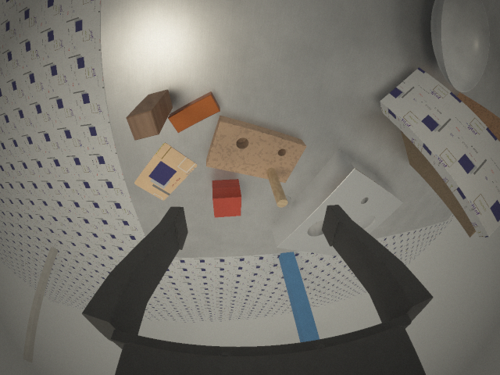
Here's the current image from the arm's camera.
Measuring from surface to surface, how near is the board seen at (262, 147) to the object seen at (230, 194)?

2 centimetres.

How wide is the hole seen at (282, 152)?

1 centimetre.

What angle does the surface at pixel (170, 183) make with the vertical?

90°.

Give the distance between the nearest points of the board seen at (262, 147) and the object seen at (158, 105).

5 centimetres.

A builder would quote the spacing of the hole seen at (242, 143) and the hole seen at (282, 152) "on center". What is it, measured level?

5 centimetres.

